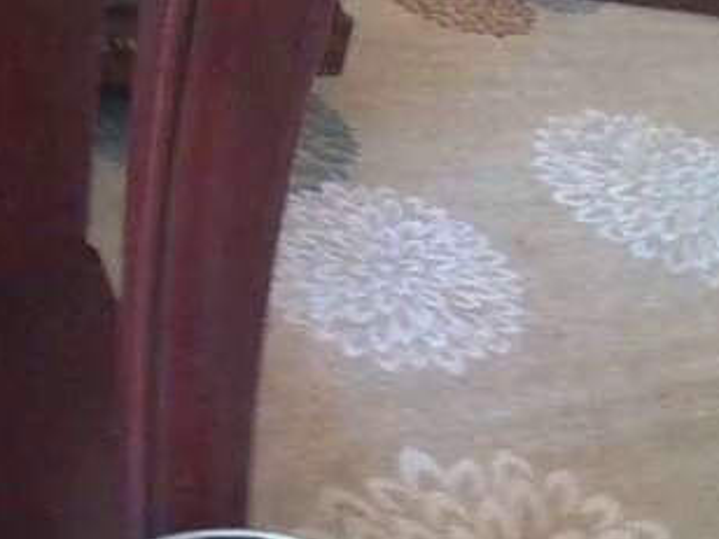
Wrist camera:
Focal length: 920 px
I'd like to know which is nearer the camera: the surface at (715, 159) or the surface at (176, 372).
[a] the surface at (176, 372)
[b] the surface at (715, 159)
[a]
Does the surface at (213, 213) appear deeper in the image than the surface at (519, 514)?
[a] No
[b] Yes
[a]
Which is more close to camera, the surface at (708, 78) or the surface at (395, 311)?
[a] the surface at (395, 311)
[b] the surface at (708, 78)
[a]
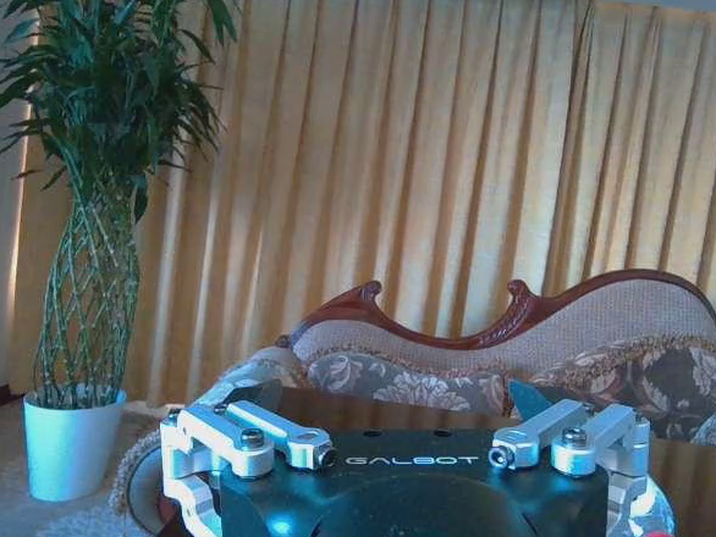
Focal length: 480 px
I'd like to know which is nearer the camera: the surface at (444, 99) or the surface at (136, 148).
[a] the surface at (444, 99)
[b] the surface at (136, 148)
[b]
